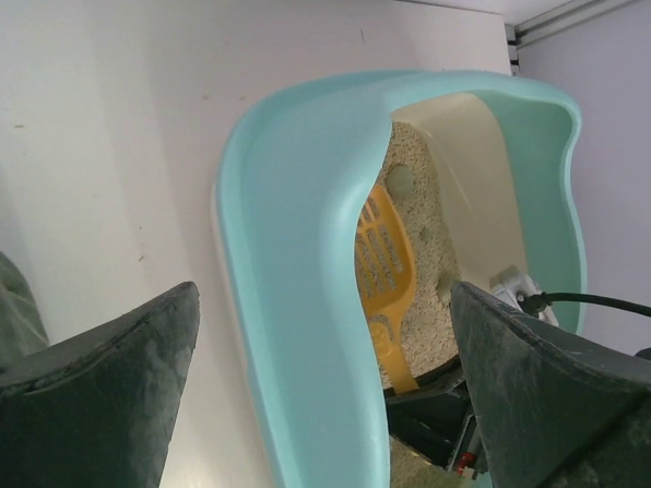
### Let me know the depth of the point at (x=362, y=95). Measure in mm.
232

### Give me the depth of the point at (x=410, y=143). Measure in mm.
453

### Tell me which of the point at (x=612, y=46) and the point at (x=478, y=117) sits nearer to the lens.
point at (x=478, y=117)

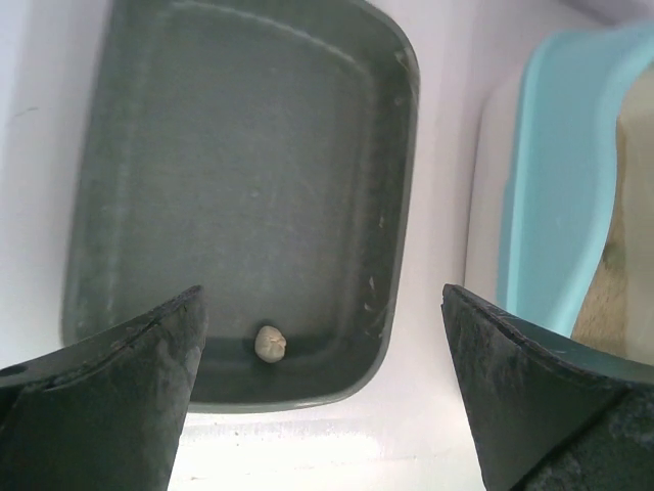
### Let me know the depth of the point at (x=325, y=196). Measure in mm.
396

### Give me the depth of the point at (x=156, y=118). Measure in mm.
336

### Tell me which of the point at (x=84, y=353) and the point at (x=258, y=417) sits nearer to the lens.
point at (x=84, y=353)

